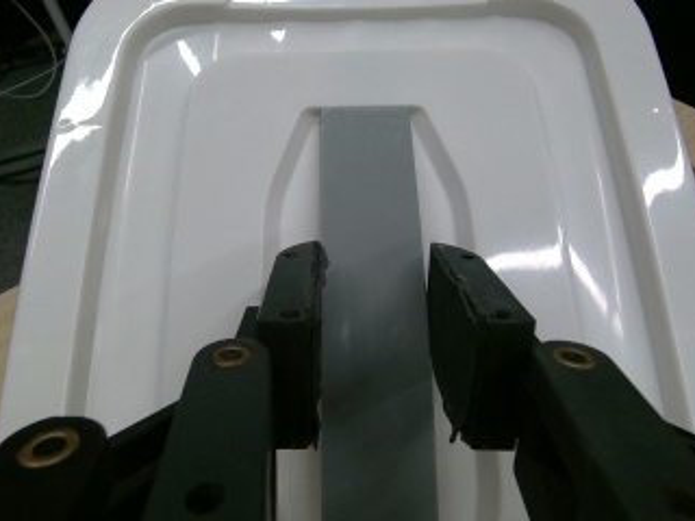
[request] Pick the farther one: point (x=137, y=124) or point (x=585, y=374).
[reply] Point (x=137, y=124)
[request] How far is it from point (x=585, y=374) over to point (x=361, y=194)?
[reply] Around 6.9 cm
[request] Nearer to camera: point (x=363, y=153), or point (x=513, y=61)?
[reply] Point (x=363, y=153)
[request] Which is the closer of the two, point (x=361, y=194) or point (x=680, y=467)?
[reply] Point (x=680, y=467)
[request] Based on this photo, what's the distance between point (x=513, y=61) and point (x=680, y=467)?
[reply] Around 14.3 cm
